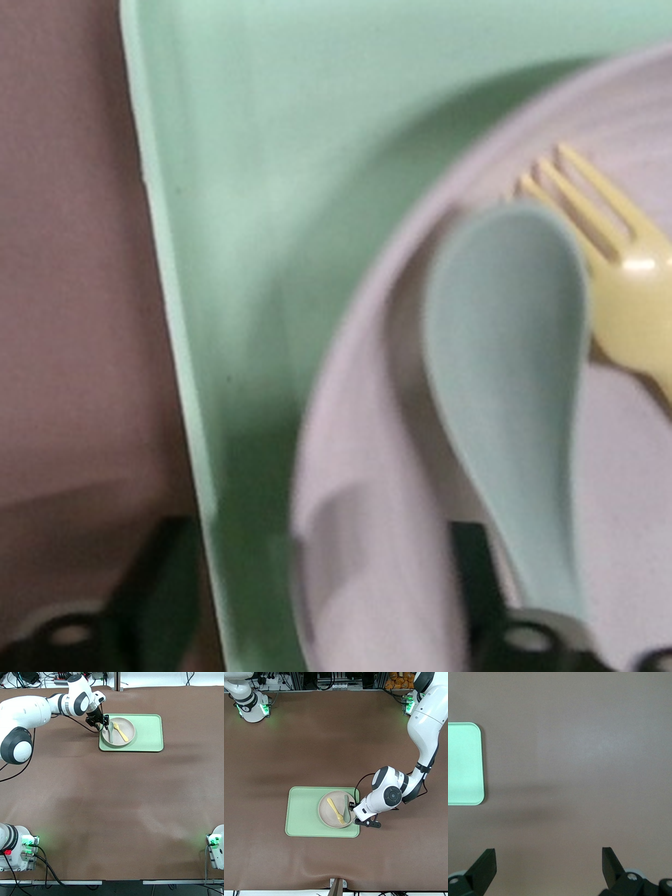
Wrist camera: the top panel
The physical width of the spoon at x=509, y=379 comes out to 2.6 cm.
Measured along its longest side, the spoon at x=509, y=379 is about 7.2 cm.
The spoon at x=509, y=379 lies at roughly 15.9 cm from the camera.
